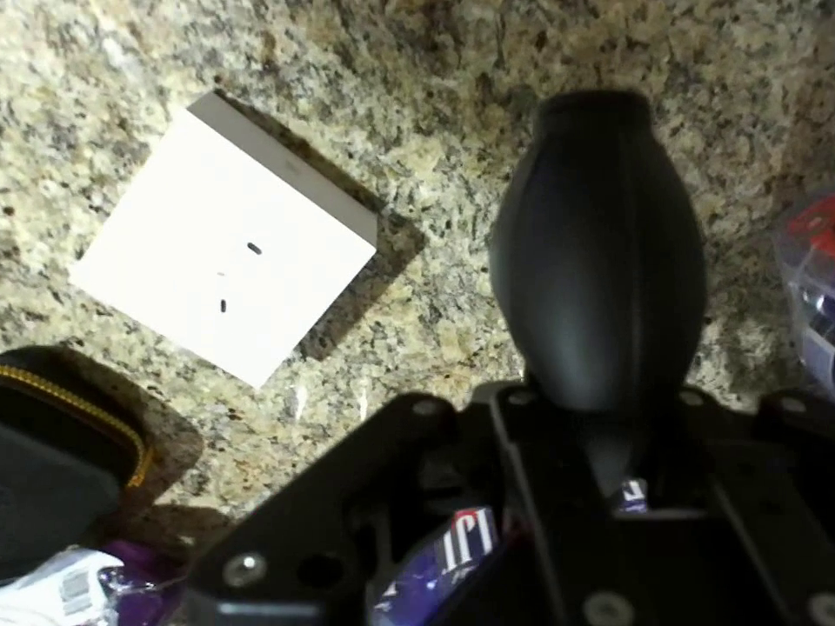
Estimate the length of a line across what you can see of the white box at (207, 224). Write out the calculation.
Physical size ~ 10.0 cm
Edge pixels: (135, 176), (330, 306)
Size in pixels = sqrt((330 - 135)**2 + (306 - 176)**2) = 234 px
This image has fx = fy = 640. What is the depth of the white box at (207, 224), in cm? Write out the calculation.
Depth = focal length * physical size / size in pixels = 640 * 10.0 / 234 = 27.4 cm
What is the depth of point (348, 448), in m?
0.110
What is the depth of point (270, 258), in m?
0.293
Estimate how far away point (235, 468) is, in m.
0.410
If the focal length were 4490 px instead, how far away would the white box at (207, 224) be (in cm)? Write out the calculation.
Depth = focal length * physical size / size in pixels = 4490 * 10.0 / 234 = 191.9 cm
